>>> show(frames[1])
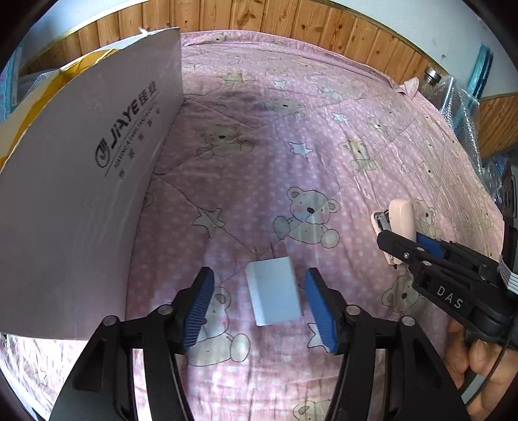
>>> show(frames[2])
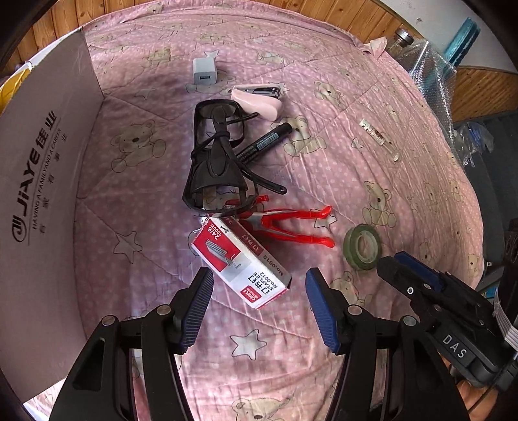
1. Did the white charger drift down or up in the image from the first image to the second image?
up
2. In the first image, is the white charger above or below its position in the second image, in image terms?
below
